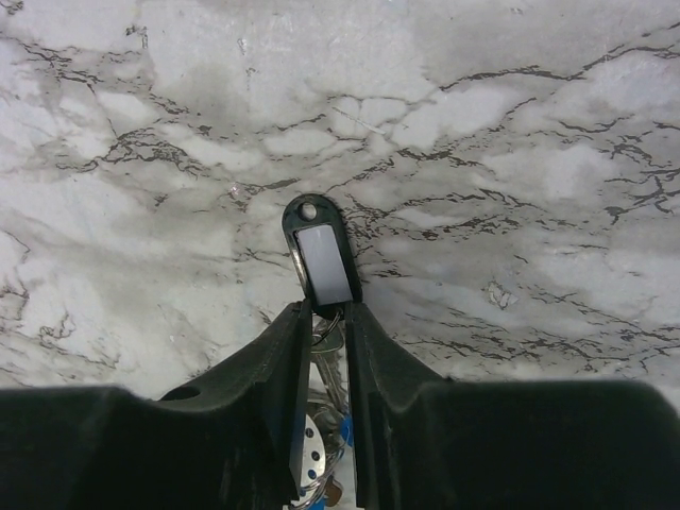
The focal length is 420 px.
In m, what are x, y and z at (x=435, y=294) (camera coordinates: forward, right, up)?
(0.148, 0.033, -0.013)

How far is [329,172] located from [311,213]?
1.6 cm

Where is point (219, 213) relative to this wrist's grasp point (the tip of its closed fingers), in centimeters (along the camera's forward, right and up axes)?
(0.8, -4.1, 3.6)

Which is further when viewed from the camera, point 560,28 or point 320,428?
point 320,428

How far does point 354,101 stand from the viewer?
5.06 inches

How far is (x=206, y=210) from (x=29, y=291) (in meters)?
0.119

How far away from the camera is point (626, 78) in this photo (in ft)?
0.356

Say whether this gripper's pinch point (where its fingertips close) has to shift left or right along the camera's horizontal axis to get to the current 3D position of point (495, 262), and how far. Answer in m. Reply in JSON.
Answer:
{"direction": "right", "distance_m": 0.056}

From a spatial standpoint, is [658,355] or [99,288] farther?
[99,288]

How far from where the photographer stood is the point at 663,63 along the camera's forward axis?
105 millimetres

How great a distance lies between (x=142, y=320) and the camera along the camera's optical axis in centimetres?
19.2

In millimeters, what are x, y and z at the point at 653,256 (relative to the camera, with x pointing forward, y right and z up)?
(124, 94, 0)

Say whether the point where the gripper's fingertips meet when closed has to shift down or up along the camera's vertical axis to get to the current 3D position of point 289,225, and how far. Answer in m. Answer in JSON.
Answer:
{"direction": "up", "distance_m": 0.031}

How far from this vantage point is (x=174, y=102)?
144 millimetres

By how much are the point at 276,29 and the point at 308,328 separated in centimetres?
9.8

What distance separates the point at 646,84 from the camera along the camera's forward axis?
0.108 metres

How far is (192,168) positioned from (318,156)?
0.049m

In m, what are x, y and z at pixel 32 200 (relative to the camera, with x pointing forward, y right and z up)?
(0.179, -0.136, 0.025)

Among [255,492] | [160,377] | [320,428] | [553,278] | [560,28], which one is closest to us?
[255,492]

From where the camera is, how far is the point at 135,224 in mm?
170

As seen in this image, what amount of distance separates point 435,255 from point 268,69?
81 mm

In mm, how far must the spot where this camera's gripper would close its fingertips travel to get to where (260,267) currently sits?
34

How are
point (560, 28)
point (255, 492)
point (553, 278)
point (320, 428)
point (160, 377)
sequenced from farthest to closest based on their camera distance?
point (160, 377) → point (320, 428) → point (553, 278) → point (560, 28) → point (255, 492)

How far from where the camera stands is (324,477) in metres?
0.168

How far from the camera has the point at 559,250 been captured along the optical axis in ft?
0.428

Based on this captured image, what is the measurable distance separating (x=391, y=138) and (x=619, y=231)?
0.074 m

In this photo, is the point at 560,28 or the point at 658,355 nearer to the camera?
the point at 560,28
